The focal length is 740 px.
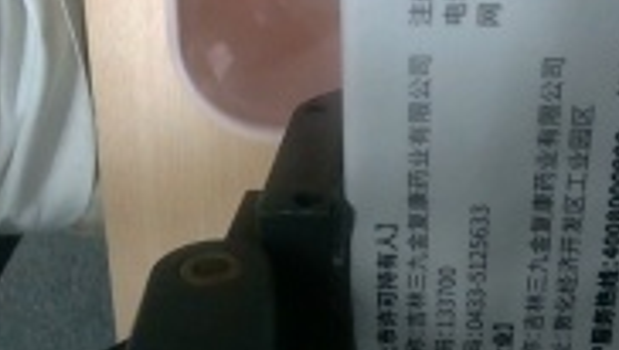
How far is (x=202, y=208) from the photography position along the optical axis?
0.35m

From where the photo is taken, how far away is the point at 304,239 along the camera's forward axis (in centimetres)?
7.8

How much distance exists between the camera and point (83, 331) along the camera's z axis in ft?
3.89

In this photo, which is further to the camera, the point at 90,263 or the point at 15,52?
the point at 90,263

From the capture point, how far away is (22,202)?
405 mm

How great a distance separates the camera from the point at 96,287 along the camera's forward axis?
1.14 m

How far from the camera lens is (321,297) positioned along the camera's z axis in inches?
3.14

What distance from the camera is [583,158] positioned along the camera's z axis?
70 millimetres

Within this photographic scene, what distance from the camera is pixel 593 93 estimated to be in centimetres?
6.7

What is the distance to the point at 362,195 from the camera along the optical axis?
0.07 metres

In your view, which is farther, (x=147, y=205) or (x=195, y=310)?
(x=147, y=205)

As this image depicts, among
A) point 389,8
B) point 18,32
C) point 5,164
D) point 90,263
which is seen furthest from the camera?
point 90,263

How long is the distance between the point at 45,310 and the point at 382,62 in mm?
1191

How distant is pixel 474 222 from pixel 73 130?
1.108ft

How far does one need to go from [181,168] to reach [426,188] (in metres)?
0.28

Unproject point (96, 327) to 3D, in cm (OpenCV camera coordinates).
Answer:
(-31.6, 22.9, 118.1)

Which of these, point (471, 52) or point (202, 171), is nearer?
point (471, 52)

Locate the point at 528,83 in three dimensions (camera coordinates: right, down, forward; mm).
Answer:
(21, -9, 68)

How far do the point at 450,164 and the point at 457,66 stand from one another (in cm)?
1.0

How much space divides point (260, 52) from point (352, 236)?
15.3 cm

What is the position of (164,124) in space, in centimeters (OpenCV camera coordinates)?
(-6.2, -2.3, 33.3)

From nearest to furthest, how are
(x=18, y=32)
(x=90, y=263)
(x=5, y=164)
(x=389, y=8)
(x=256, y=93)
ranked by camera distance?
(x=389, y=8) → (x=256, y=93) → (x=18, y=32) → (x=5, y=164) → (x=90, y=263)
